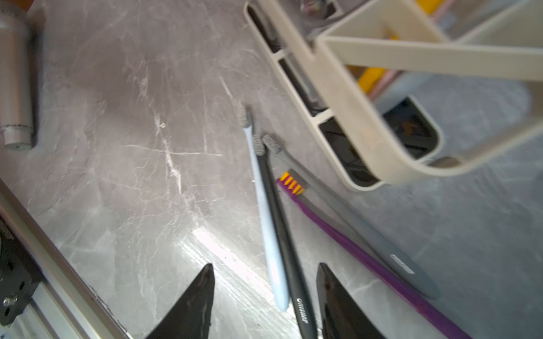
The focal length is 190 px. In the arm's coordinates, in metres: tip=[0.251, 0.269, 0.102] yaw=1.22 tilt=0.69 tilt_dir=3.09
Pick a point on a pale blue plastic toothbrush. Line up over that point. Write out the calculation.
Pale blue plastic toothbrush: pixel (264, 211)
Where the gripper would land: (288, 242)
Offset right in the image ≈ -0.024 m
Offset up in the image ≈ 0.027 m
Image right, in the arm's axes = (cos(yaw), sin(yaw)) = (cos(1.22), sin(1.22)) = (0.344, 0.939)
Image up, in the arm's axes = (-sin(yaw), cos(yaw)) = (-0.939, 0.344)
Move = offset right * image right + offset up * image up = -0.024 * (0.344, 0.939) + 0.027 * (-0.939, 0.344) = (-0.034, -0.013) m
Goal = tip + move = (0.251, 0.269) + (-0.034, -0.013) = (0.217, 0.256) m
Distance to move = sqrt((-0.034)^2 + (-0.013)^2) = 0.036 m
Lined up to begin with (within 0.02 m)? 0.036 >= 0.02, so no
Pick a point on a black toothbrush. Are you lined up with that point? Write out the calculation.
Black toothbrush: pixel (282, 234)
Where the gripper would land: (288, 242)
Offset right in the image ≈ -0.007 m
Offset up in the image ≈ 0.006 m
Image right, in the arm's axes = (cos(yaw), sin(yaw)) = (cos(1.22), sin(1.22)) = (0.344, 0.939)
Image up, in the arm's axes = (-sin(yaw), cos(yaw)) = (-0.939, 0.344)
Move = offset right * image right + offset up * image up = -0.007 * (0.344, 0.939) + 0.006 * (-0.939, 0.344) = (-0.008, -0.005) m
Goal = tip + move = (0.251, 0.269) + (-0.008, -0.005) = (0.243, 0.264) m
Distance to move = sqrt((-0.008)^2 + (-0.005)^2) = 0.009 m
Lined up (within 0.02 m)? 0.009 < 0.02, so yes
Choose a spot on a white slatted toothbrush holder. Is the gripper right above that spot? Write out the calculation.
White slatted toothbrush holder: pixel (352, 111)
Where the gripper would land: (288, 242)
Offset right in the image ≈ 0.042 m
Offset up in the image ≈ 0.070 m
Image right, in the arm's axes = (cos(yaw), sin(yaw)) = (cos(1.22), sin(1.22)) = (0.344, 0.939)
Image up, in the arm's axes = (-sin(yaw), cos(yaw)) = (-0.939, 0.344)
Move = offset right * image right + offset up * image up = 0.042 * (0.344, 0.939) + 0.070 * (-0.939, 0.344) = (-0.051, 0.064) m
Goal = tip + move = (0.251, 0.269) + (-0.051, 0.064) = (0.200, 0.333) m
Distance to move = sqrt((-0.051)^2 + 0.064^2) = 0.082 m
Lined up (within 0.02 m)? 0.082 >= 0.02, so no
